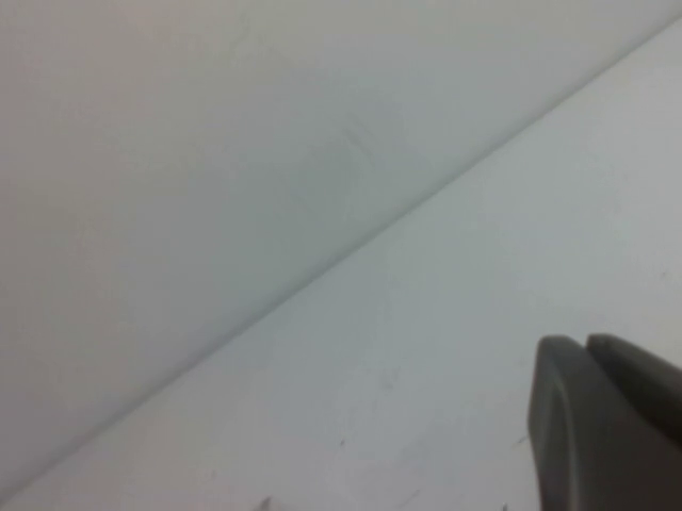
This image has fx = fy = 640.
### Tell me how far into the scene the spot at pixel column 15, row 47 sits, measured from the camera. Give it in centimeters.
Approximately 58.7cm

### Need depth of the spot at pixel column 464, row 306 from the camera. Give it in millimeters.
Approximately 535mm

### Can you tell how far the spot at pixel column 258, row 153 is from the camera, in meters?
Approximately 0.678m

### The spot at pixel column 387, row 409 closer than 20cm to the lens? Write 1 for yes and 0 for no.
0

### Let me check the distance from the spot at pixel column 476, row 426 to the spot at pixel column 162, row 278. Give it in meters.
Approximately 0.425m

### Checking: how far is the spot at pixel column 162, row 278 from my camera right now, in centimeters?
Approximately 72.2cm

